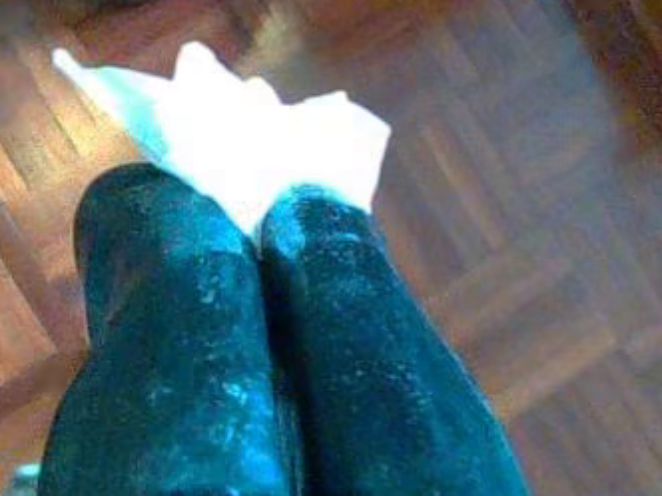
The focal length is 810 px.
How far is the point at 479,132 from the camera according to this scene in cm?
69.8

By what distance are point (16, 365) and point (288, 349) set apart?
63.8 cm

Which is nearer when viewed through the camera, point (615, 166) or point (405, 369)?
point (405, 369)

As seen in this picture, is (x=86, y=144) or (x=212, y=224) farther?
(x=86, y=144)

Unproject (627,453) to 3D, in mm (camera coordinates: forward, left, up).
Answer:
(738, -252, -175)

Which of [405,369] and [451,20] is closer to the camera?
[405,369]

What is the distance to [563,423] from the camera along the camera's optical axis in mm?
729

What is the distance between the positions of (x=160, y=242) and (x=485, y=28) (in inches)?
26.34

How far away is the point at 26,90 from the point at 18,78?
12mm

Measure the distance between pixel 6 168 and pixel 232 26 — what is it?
224 mm

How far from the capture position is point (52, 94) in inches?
24.82

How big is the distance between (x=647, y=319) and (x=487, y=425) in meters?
0.724

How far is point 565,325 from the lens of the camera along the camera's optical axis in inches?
28.48

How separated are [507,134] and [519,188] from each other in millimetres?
48

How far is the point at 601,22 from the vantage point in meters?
0.711

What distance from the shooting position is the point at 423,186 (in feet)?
2.274

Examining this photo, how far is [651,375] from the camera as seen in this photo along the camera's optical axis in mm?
738

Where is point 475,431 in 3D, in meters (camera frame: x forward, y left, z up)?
(0.060, -0.010, -0.013)

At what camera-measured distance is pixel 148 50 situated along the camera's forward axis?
640 mm

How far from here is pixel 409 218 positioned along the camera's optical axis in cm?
69.3

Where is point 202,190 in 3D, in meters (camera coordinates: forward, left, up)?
(0.086, 0.014, 0.006)
